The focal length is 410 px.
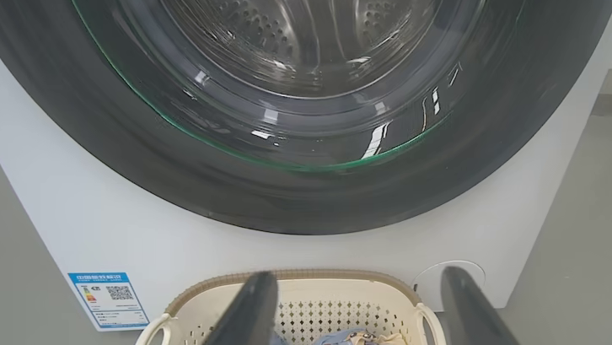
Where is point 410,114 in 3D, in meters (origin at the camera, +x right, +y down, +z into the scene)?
(0.098, -0.055, 0.395)

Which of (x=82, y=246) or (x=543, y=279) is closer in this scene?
(x=82, y=246)

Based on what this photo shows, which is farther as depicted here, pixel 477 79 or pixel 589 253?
pixel 589 253

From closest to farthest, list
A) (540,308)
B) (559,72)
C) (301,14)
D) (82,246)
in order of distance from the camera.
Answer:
(559,72) → (301,14) → (82,246) → (540,308)

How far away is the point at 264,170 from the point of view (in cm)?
39.4

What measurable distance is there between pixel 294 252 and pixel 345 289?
7.8cm

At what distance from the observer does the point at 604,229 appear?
0.741 m

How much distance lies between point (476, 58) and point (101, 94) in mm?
308

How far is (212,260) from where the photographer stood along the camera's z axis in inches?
19.62

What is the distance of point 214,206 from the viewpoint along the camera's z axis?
1.361 ft

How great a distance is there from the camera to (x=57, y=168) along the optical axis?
0.426 metres

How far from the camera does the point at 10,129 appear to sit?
0.404 meters

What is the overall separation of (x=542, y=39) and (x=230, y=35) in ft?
0.887

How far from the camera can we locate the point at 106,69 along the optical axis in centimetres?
35.7

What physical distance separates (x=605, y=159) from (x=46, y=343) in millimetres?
1188

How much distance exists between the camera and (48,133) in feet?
1.329

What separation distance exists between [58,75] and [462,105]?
0.326m

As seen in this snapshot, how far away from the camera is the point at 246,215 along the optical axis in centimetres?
41.9

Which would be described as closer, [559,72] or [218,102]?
[559,72]

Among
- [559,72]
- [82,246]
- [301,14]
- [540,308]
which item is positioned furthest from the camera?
[540,308]

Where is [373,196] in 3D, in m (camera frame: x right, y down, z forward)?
(0.065, 0.024, 0.403)

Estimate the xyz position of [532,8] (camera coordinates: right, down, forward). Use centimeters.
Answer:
(17.6, -13.0, 31.5)

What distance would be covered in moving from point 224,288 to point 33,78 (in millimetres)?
277
